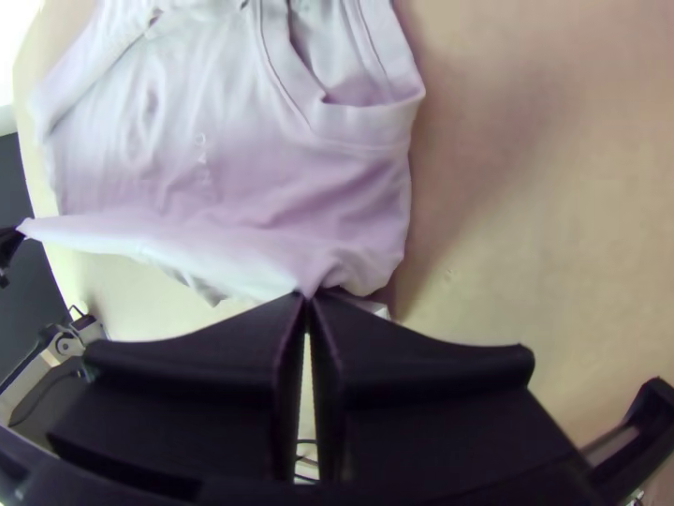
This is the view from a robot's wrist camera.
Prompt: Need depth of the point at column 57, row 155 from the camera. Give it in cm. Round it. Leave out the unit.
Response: 35

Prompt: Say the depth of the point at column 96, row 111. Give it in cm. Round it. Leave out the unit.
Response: 25

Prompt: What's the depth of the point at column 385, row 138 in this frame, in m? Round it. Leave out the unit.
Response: 0.15

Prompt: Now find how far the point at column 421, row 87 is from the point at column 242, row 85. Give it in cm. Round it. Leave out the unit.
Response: 11

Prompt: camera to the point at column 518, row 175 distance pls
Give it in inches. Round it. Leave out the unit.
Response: 6

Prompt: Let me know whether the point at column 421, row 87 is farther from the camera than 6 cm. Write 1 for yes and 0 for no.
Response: 1

